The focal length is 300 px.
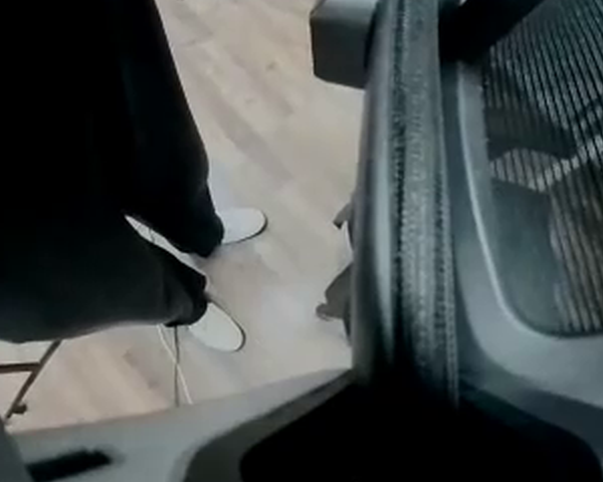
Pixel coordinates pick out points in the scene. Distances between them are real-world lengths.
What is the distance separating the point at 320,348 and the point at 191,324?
440mm

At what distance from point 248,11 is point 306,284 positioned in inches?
60.52

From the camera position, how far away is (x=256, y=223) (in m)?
1.201

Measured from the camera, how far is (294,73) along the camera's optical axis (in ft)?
4.568

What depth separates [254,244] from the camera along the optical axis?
120.6cm

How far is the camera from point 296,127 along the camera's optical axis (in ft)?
4.313

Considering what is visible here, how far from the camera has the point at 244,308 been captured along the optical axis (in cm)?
115.1

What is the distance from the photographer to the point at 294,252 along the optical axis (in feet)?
3.875

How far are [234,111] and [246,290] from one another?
0.784 metres

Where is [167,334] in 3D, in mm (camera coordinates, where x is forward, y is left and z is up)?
(1150, 501, -336)

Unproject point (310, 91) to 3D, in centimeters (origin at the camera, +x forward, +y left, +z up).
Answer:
(135.7, -1.0, 69.2)

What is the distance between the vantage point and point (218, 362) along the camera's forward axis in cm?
110.9

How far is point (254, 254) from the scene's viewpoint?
47.09 inches

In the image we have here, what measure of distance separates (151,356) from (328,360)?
0.653m

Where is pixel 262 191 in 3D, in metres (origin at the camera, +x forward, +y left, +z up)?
(1.256, 0.159, 0.194)

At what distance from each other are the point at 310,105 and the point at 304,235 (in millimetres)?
609

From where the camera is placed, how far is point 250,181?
4.174 feet

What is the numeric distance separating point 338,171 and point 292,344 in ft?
2.276
